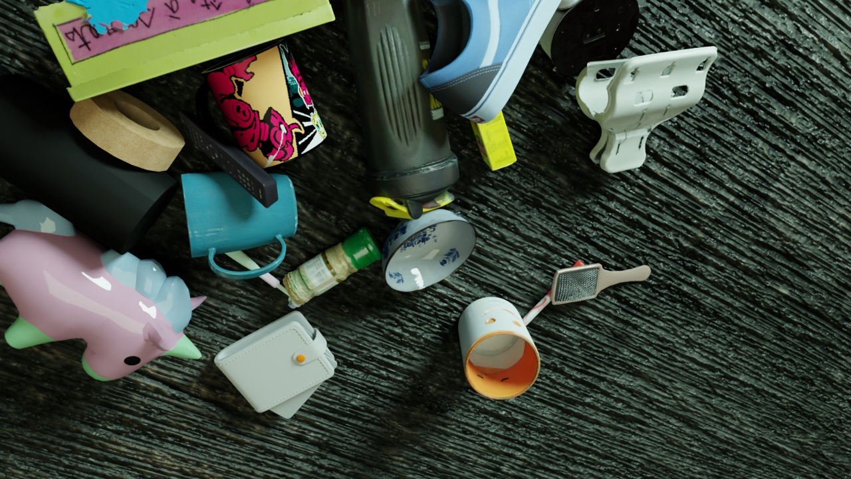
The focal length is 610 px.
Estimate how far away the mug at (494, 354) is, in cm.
70.5
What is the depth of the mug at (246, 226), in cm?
60.7
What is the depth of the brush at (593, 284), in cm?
74.8
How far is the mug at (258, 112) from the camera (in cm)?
58.5
